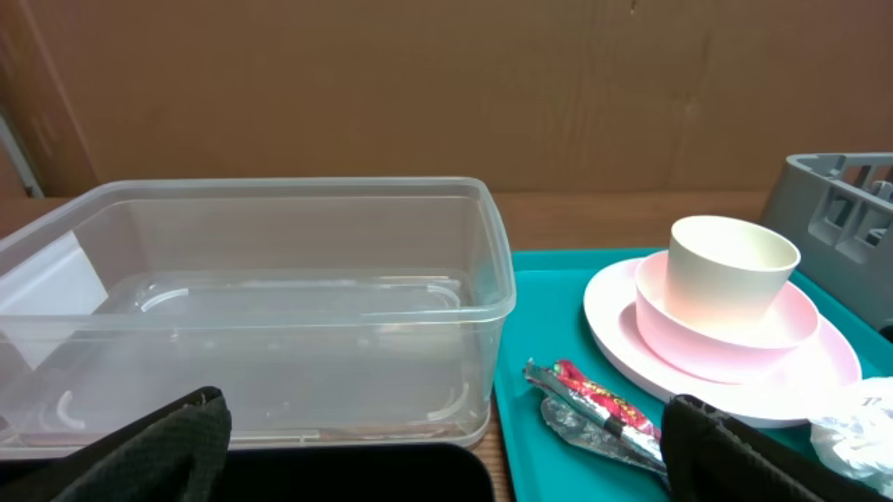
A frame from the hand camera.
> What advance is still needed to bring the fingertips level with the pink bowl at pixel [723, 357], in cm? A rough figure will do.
16 centimeters
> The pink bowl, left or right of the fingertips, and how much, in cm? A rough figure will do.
18 centimeters right
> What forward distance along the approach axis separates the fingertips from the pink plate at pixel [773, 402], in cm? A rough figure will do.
14 centimeters
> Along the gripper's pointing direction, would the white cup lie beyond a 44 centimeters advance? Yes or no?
no
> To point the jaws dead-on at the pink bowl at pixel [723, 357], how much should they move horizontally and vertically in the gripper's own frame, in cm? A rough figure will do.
18 centimeters right, then 11 centimeters down
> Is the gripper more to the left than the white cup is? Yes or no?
yes
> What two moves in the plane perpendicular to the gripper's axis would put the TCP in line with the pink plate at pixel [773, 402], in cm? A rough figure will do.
20 centimeters right, then 14 centimeters down
